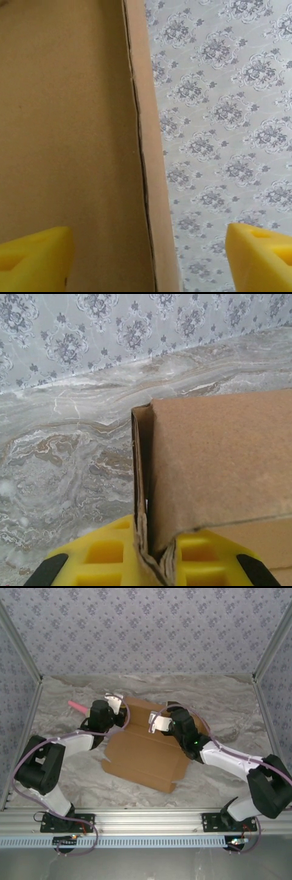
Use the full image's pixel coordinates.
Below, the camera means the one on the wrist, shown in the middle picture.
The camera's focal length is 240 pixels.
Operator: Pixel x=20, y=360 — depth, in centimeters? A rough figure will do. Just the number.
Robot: 35
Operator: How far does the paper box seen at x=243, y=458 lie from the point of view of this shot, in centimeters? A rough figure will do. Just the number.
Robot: 7
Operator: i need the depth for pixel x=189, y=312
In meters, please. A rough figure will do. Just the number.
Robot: 0.43
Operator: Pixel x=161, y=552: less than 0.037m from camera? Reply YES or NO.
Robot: NO
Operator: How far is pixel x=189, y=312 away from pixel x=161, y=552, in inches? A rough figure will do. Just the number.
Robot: 18
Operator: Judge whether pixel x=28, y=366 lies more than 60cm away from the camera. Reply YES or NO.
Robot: NO
